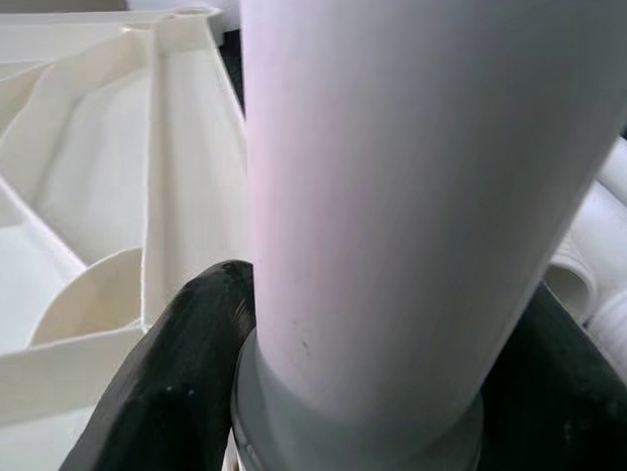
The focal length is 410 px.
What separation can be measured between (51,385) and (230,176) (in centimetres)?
14.2

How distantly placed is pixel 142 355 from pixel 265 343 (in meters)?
0.018

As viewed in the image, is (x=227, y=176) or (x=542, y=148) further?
(x=227, y=176)

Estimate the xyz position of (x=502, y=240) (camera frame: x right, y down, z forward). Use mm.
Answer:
(23, 1, 50)

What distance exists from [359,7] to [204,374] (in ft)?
0.161

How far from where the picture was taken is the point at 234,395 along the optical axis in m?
0.064

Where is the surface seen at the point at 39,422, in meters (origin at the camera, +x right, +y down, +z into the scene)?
(-0.078, 0.053, 0.117)

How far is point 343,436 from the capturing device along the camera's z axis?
0.057m

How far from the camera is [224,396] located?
62 millimetres

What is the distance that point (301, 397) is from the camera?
0.057 m

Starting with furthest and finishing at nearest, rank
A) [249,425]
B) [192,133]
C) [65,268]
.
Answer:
1. [192,133]
2. [65,268]
3. [249,425]

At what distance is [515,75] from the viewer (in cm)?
3.9

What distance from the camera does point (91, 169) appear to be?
248mm

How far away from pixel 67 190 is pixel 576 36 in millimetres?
250

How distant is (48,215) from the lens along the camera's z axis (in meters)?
0.207

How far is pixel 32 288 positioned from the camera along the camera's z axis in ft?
0.542

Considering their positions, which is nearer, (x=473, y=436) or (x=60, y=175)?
(x=473, y=436)
